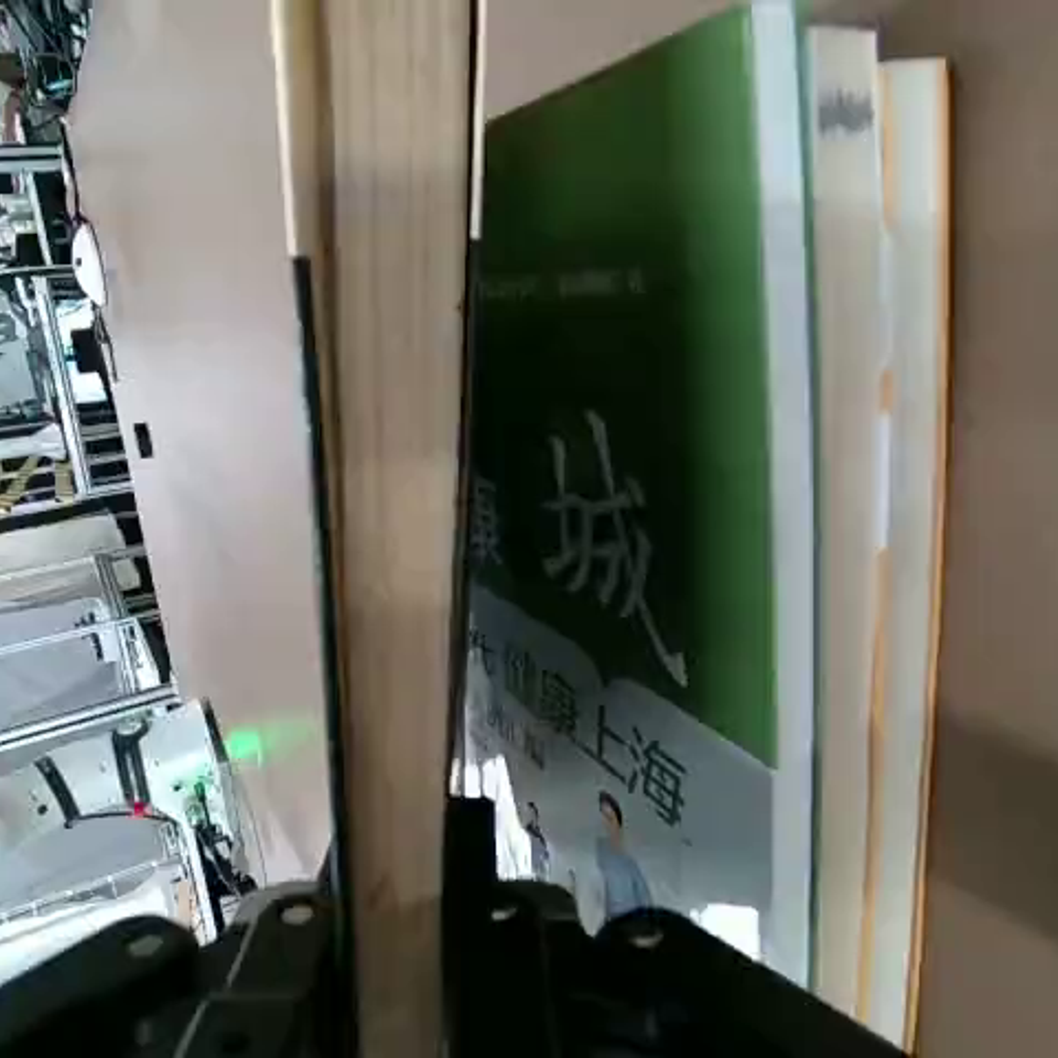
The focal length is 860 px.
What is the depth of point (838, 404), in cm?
12.9
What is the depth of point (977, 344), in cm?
13.9
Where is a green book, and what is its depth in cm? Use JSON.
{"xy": [642, 424], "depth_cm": 15.3}
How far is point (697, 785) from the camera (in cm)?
16.3
